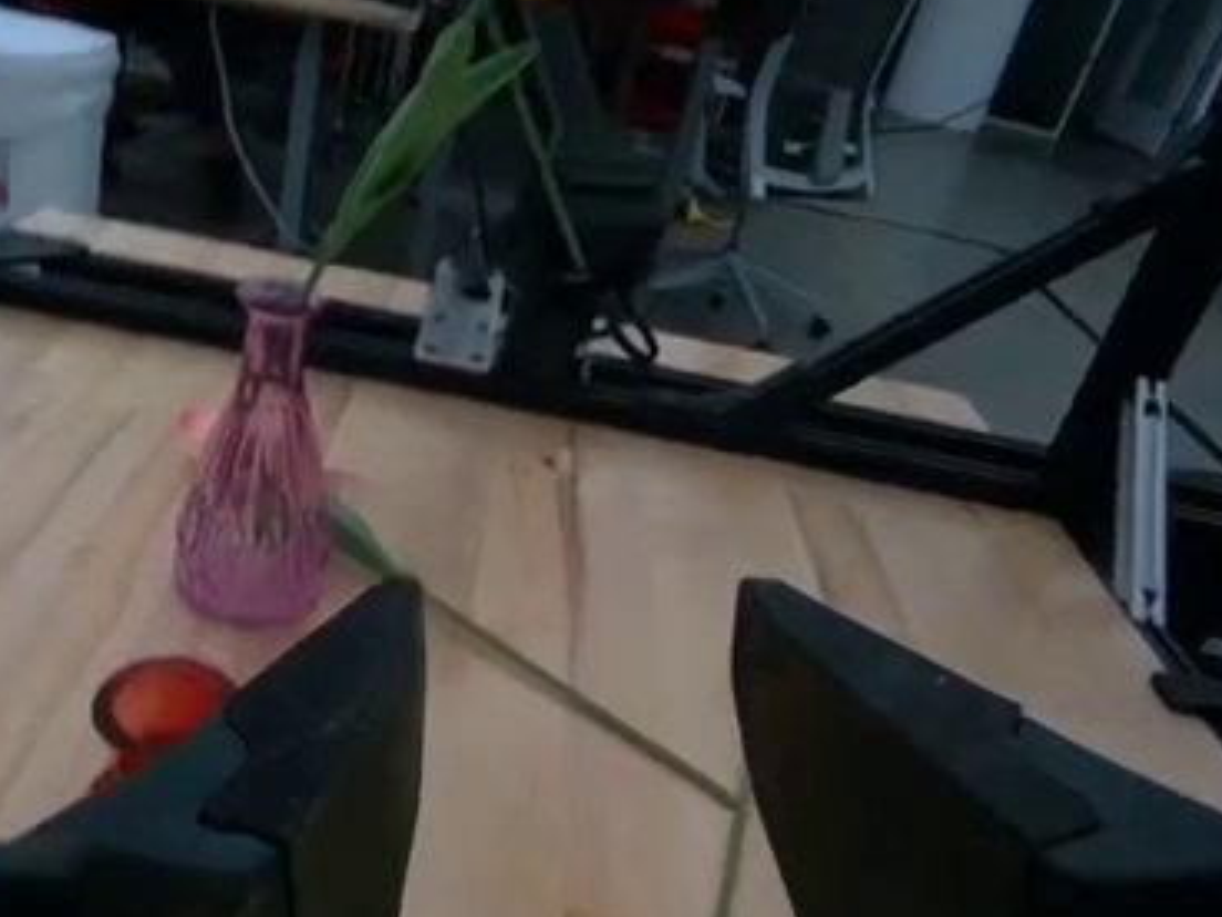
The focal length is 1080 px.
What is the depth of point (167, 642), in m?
0.455
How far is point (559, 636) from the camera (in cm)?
51.1
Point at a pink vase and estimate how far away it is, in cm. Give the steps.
Location: (257, 539)
Edges: (254, 284), (254, 622)
Apparent span = 622 - 284 = 338 px
Real span: about 14.8 cm
Depth = focal length * real span / apparent span = 1080 * 14.8 / 338 = 47.3 cm
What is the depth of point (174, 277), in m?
0.732
